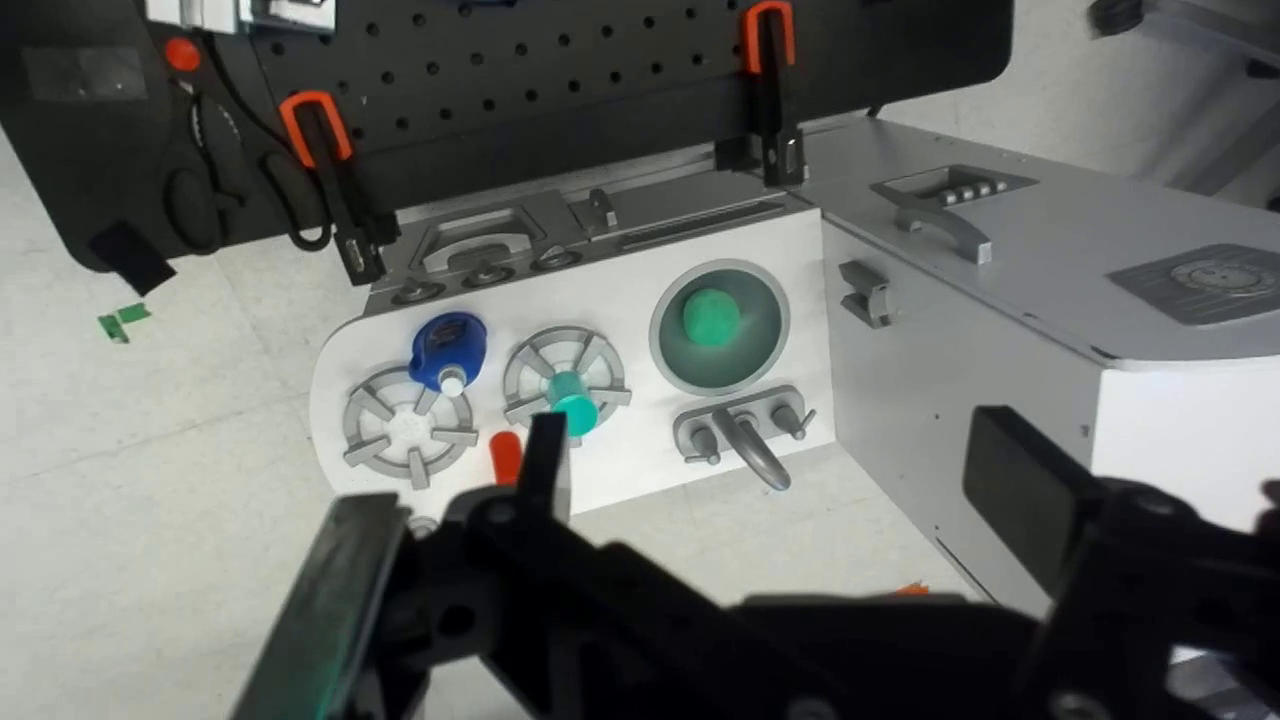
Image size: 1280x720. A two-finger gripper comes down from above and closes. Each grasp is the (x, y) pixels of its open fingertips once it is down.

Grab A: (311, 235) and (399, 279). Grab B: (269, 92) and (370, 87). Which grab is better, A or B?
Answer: A

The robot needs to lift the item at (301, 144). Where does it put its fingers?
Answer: [[284, 195], [386, 190]]

